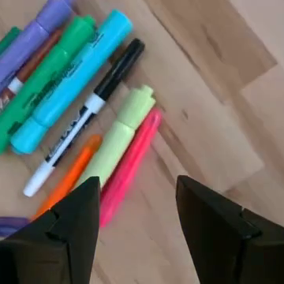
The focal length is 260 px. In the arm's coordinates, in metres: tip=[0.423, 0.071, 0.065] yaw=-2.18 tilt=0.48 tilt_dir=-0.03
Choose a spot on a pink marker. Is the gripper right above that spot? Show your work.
Pink marker: at (134, 161)
Where the gripper would land: (159, 172)
Gap right in the picture ≈ -0.015 m
Gap up in the picture ≈ 0.008 m
Picture right, in the arm's axes = (cos(yaw), sin(yaw)) = (cos(-2.18), sin(-2.18)) = (-0.572, -0.820)
Picture up, in the arm's axes = (-sin(yaw), cos(yaw)) = (0.820, -0.572)
Move = gap right · picture right + gap up · picture up = -0.015 · (-0.572, -0.820) + 0.008 · (0.820, -0.572) = (0.015, 0.008) m
Target = tip + move = (0.423, 0.071) + (0.015, 0.008) = (0.438, 0.079) m
Length of the move = √(0.015² + 0.008²) = 0.017 m
Lined up (within 0.02 m)? 0.017 < 0.02, so yes
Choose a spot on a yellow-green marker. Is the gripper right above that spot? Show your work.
Yellow-green marker: at (118, 138)
Where the gripper would land: (159, 172)
Gap right in the picture ≈ -0.025 m
Gap up in the picture ≈ 0.023 m
Picture right, in the arm's axes = (cos(yaw), sin(yaw)) = (cos(-2.18), sin(-2.18)) = (-0.572, -0.820)
Picture up, in the arm's axes = (-sin(yaw), cos(yaw)) = (0.820, -0.572)
Move = gap right · picture right + gap up · picture up = -0.025 · (-0.572, -0.820) + 0.023 · (0.820, -0.572) = (0.033, 0.007) m
Target = tip + move = (0.423, 0.071) + (0.033, 0.007) = (0.456, 0.078) m
Length of the move = √(0.033² + 0.007²) = 0.034 m
Lined up (within 0.02 m)? 0.034 ≥ 0.02, so no
